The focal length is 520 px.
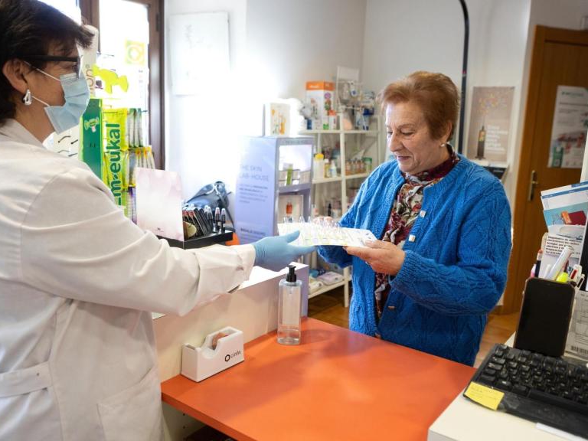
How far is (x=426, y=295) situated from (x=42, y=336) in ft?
2.85

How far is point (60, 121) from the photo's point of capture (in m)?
1.04

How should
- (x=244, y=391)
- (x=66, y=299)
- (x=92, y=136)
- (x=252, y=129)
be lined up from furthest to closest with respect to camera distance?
(x=252, y=129)
(x=92, y=136)
(x=244, y=391)
(x=66, y=299)

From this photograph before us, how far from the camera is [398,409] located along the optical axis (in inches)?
42.5

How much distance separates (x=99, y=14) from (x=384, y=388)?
2.98 metres

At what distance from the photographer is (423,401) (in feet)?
3.66

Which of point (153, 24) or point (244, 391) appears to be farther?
point (153, 24)

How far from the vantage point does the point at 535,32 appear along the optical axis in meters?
3.69

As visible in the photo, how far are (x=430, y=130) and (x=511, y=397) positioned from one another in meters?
0.84

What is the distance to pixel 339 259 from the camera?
5.50 ft

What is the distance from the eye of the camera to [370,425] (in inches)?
40.4

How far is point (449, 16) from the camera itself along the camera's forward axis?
402cm

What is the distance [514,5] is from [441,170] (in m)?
2.78

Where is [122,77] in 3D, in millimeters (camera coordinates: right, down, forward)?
(-818, -680, 2482)

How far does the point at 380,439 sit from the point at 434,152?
86 cm

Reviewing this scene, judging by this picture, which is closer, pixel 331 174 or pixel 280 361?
pixel 280 361

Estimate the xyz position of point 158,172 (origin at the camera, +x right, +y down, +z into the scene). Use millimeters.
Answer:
(-331, -117, 1277)

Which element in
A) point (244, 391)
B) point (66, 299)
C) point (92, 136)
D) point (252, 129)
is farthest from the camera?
point (252, 129)

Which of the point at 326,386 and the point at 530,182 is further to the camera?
the point at 530,182

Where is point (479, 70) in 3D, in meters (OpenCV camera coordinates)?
(1.40, -1.13, 3.90)

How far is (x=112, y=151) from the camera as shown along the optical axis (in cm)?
248

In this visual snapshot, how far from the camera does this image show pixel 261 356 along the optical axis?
1.32m

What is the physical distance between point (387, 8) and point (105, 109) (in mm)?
2855
